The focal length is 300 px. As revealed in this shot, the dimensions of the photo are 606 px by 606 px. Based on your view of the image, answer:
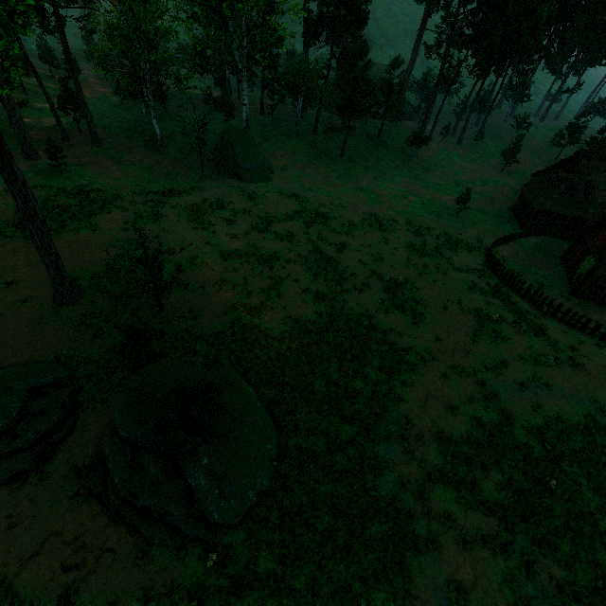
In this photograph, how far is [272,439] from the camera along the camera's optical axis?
14.4 meters

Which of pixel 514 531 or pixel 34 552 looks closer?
pixel 34 552

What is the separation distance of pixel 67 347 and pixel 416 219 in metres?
36.1

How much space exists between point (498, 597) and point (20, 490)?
742 inches

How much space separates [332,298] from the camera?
923 inches

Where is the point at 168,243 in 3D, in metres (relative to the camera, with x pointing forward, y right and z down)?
(25.77, -11.47, -5.03)

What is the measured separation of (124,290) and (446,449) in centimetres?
2209

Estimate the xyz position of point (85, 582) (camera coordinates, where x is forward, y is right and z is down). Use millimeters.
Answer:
(10508, -7536, 9703)

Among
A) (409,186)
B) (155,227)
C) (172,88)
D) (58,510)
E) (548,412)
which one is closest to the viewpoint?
(58,510)

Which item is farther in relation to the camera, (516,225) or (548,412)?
(516,225)

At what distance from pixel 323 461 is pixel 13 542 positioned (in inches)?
473

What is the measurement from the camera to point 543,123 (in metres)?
70.1

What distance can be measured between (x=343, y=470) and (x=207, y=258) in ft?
60.6

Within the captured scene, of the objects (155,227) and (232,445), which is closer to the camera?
(232,445)

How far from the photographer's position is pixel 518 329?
21156 millimetres

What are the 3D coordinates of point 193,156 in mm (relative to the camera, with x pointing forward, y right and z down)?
(40594, -14652, -19599)

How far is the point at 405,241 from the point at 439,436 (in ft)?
71.3

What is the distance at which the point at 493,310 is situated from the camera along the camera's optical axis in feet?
74.3

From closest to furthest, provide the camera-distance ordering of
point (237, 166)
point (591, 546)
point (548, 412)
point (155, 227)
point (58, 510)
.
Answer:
point (58, 510), point (591, 546), point (548, 412), point (155, 227), point (237, 166)

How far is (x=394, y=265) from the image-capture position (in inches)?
1117

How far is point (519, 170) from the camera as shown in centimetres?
5581

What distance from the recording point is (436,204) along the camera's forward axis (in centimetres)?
4094

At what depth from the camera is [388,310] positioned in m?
23.3
